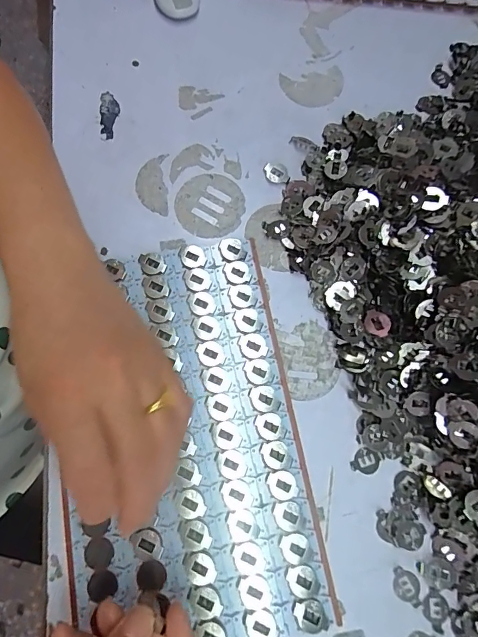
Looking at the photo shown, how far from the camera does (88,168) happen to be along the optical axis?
0.32 meters

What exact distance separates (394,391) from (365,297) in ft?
0.22

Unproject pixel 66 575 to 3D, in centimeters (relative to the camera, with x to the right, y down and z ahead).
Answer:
(-10.7, 15.8, 26.0)

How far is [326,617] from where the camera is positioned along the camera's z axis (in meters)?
0.27

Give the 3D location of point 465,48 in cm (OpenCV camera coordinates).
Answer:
(19.2, -23.2, 36.2)

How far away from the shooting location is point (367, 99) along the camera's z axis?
344mm

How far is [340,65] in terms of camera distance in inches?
14.11

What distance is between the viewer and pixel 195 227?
316mm

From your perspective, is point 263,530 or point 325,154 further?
point 325,154

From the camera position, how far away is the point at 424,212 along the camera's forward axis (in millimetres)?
294

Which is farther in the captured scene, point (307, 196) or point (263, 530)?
point (307, 196)

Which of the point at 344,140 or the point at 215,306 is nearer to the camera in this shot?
the point at 215,306

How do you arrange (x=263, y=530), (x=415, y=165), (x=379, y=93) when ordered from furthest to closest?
1. (x=379, y=93)
2. (x=415, y=165)
3. (x=263, y=530)

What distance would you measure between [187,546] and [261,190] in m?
0.25

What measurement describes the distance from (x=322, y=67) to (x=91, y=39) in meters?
0.20

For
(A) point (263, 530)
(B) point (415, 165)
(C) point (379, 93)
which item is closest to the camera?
(A) point (263, 530)

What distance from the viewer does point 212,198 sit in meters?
0.32

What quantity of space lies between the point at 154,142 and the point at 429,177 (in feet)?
0.68

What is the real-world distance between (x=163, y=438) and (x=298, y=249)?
0.17m

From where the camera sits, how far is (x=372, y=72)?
35.8cm

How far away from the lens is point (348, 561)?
0.912 ft

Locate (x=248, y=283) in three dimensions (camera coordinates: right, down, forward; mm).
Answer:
(6, -27, 305)

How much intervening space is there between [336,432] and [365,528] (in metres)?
0.06
